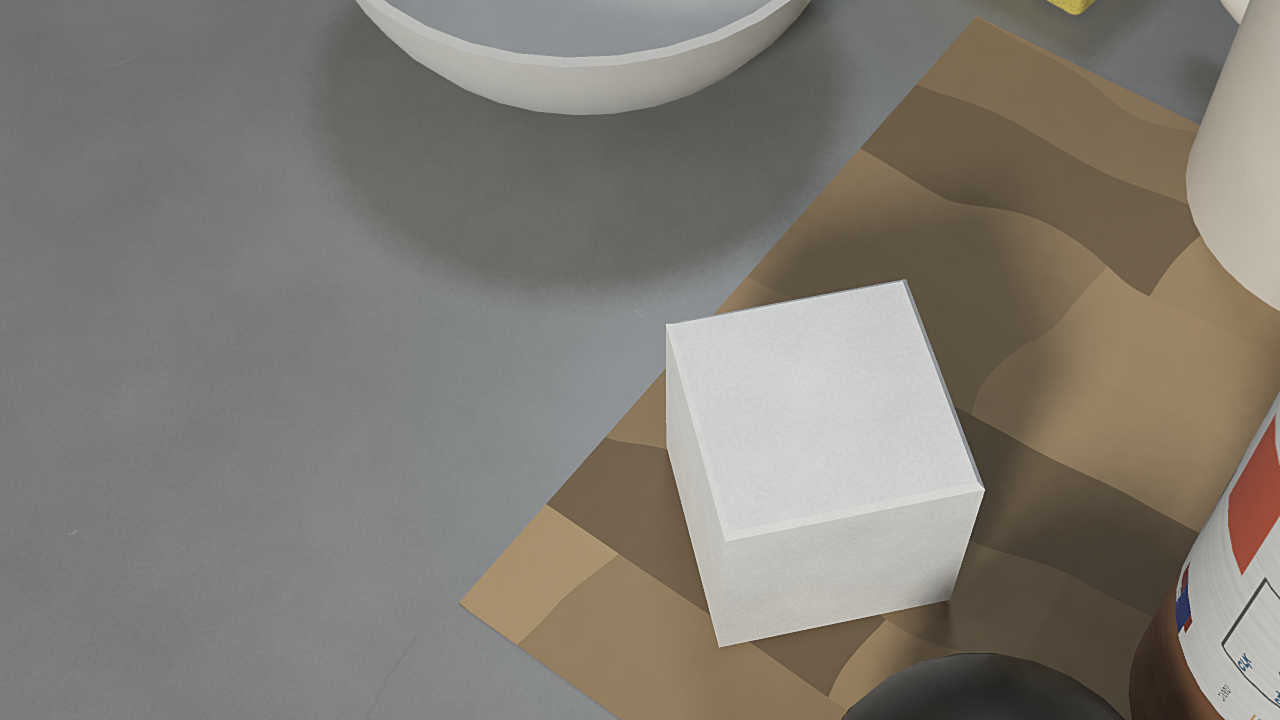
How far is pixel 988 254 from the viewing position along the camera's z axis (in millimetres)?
420

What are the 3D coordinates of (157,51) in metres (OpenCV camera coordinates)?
(-0.133, -0.085, 0.463)

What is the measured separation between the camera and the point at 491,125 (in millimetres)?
447

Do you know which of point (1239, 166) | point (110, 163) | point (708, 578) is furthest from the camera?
point (110, 163)

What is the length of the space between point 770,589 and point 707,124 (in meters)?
0.150

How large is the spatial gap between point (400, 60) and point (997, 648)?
0.225 meters

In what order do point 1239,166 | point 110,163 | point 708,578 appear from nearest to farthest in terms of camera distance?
point 708,578
point 1239,166
point 110,163

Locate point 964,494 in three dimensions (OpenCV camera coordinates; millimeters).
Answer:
(63, 26, 326)

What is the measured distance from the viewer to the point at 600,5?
46.5cm

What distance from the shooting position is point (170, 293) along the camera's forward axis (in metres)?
0.418

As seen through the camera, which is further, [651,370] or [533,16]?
[533,16]

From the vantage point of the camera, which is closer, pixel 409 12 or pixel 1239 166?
pixel 1239 166

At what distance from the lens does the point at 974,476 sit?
0.326 metres

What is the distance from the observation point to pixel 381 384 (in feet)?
1.320

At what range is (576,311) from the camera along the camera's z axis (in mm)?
413

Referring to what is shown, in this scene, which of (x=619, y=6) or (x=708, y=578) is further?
(x=619, y=6)

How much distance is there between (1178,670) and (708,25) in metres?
0.220

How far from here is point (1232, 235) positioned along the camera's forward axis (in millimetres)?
408

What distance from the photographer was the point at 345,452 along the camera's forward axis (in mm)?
392

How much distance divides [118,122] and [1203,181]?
28.1cm

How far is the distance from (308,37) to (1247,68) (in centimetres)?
24.5

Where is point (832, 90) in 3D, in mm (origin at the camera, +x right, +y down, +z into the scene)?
(52, -72, 452)

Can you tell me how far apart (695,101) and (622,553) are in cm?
13.6
